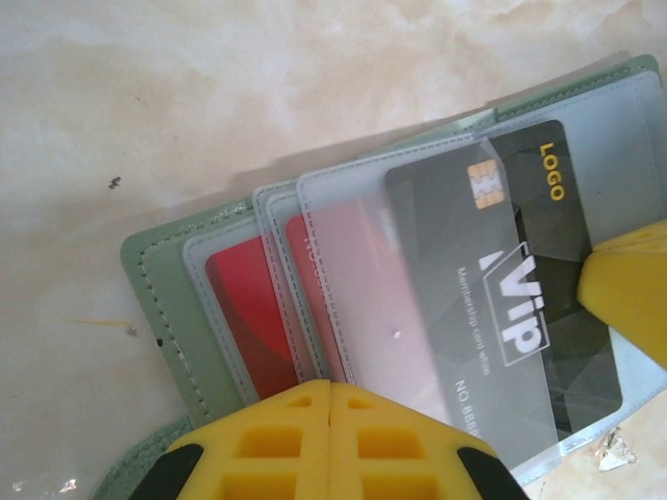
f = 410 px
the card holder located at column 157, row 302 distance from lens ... 84 mm.
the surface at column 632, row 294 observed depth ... 97 mm.
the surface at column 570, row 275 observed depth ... 111 mm.
